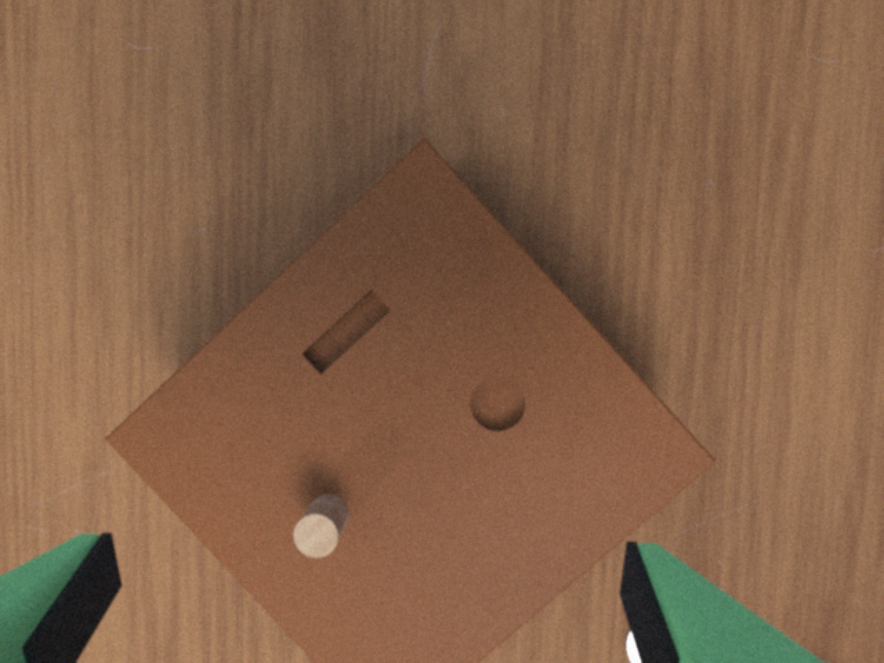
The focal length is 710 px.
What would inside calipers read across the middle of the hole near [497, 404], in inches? 0.5
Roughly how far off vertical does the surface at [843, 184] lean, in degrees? 90
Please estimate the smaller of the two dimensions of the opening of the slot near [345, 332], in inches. 0.3
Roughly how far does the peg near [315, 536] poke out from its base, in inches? 0.6
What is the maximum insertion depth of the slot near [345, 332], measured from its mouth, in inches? 0.2
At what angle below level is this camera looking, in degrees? 85
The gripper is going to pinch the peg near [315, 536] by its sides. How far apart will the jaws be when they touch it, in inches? 0.4
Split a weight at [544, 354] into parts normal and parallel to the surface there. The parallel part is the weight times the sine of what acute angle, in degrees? 0
